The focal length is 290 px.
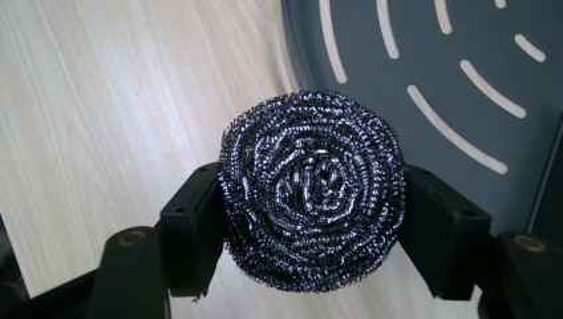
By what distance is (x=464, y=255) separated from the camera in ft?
0.220

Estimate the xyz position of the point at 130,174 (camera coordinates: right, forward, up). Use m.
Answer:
(-0.108, 0.207, -0.011)

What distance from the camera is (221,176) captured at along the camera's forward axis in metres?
0.085

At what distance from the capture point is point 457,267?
68 mm

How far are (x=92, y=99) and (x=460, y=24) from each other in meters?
0.268

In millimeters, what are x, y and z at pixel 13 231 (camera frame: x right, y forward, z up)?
(-193, 207, -53)

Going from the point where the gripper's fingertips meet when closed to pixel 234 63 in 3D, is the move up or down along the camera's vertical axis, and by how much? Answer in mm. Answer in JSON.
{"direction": "up", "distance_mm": 75}

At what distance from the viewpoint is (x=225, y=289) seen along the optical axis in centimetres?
20.1

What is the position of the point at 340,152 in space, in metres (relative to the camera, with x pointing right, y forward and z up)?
(0.016, 0.080, 0.002)

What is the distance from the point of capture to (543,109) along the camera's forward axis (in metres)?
0.195

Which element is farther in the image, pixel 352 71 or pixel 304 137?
pixel 352 71

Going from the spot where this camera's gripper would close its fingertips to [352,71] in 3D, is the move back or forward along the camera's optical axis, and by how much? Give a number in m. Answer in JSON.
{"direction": "forward", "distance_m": 0.089}

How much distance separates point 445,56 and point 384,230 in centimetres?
17.2

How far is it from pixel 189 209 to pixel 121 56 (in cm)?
19.1

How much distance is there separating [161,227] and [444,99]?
7.92 inches

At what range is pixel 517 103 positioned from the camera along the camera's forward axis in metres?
0.197

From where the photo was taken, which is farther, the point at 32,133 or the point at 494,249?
the point at 32,133

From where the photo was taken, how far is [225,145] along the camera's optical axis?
0.085 meters

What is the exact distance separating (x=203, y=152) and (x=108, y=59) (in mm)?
100

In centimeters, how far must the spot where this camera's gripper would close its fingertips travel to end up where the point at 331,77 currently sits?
11.3

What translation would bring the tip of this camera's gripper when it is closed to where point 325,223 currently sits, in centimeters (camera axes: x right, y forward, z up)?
(0.4, -3.2, -1.1)

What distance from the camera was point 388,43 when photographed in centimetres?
20.2

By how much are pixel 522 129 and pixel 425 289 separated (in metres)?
0.127

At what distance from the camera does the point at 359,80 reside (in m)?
0.201

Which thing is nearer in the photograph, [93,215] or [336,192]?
[336,192]
